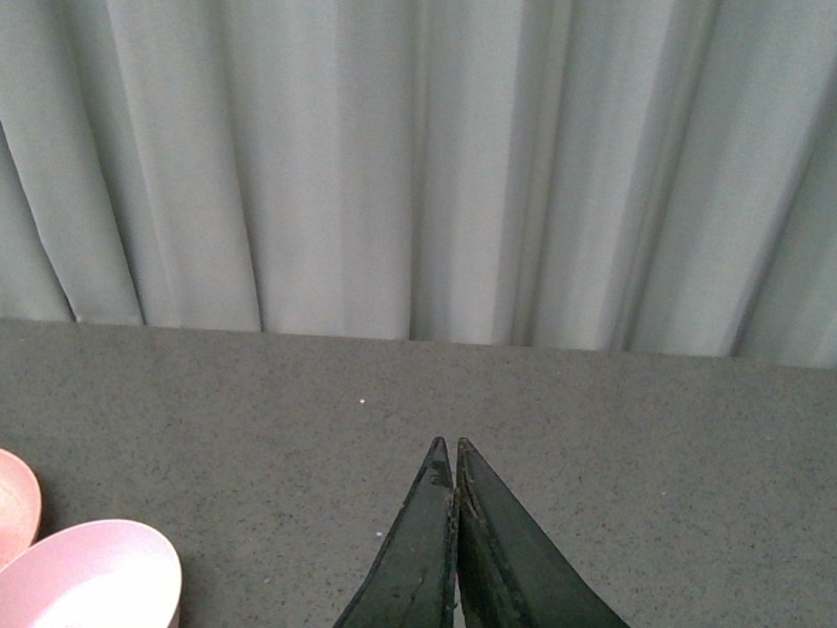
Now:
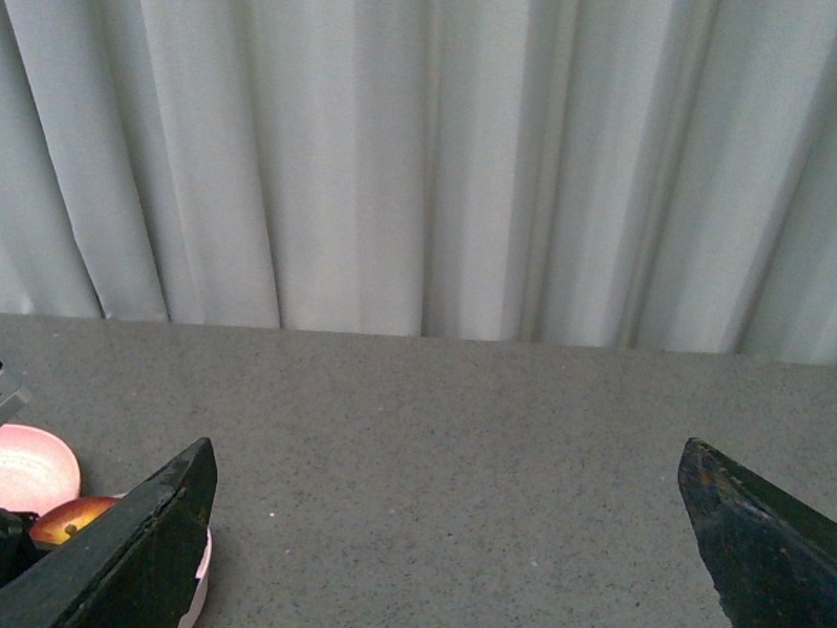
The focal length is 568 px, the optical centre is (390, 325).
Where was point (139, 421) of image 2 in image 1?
[110, 435]
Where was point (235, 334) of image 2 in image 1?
[213, 338]
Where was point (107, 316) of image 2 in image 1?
[77, 319]
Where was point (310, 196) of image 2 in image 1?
[291, 194]
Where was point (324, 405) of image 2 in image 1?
[307, 416]
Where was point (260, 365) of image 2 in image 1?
[240, 373]
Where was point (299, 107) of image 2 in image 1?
[278, 98]
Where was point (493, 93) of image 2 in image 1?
[485, 84]
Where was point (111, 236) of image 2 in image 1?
[79, 236]
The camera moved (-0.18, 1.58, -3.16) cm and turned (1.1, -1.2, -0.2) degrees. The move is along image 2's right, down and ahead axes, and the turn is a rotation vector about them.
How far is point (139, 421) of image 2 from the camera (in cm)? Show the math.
Same point in image 1: (110, 435)
Lens distortion: small
Corrected for the turn = (110, 435) rotated by (-1.1, 1.2, 0.2) degrees = (123, 444)
Shift in y = 444 - 421 = 23 px
Pixels from centre = 444 - 325 = 119 px
Depth = (focal length * move down - pixels from centre * move ahead) / shift = (568 * 1.58 - 119 * (-3.16)) / 23 = (897.44 - (-376.04)) / 23 = 1273.48 / 23 = 55.4 cm
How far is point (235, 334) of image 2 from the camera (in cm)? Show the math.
Same point in image 1: (213, 338)
Lens distortion: small
Corrected for the turn = (213, 338) rotated by (-1.1, 1.2, 0.2) degrees = (226, 348)
Shift in y = 348 - 334 = 14 px
Pixels from centre = 348 - 325 = 23 px
Depth = (focal length * move down - pixels from centre * move ahead) / shift = (568 * 1.58 - 23 * (-3.16)) / 14 = (897.44 - (-72.68)) / 14 = 970.12 / 14 = 69.3 cm
